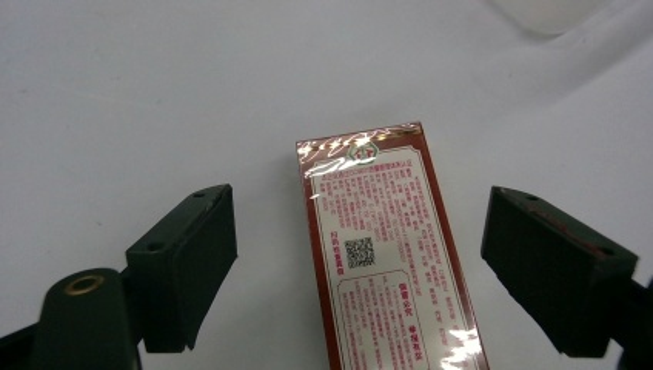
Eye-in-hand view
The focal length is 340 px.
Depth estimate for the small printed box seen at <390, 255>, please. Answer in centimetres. About 13.6 cm from the camera.
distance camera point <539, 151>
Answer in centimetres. 17.3 cm, roughly.
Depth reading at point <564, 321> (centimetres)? Approximately 7.1 cm.
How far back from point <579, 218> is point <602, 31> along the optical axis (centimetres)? Approximately 3.2 cm.
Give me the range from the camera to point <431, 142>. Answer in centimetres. Around 17.7 cm.
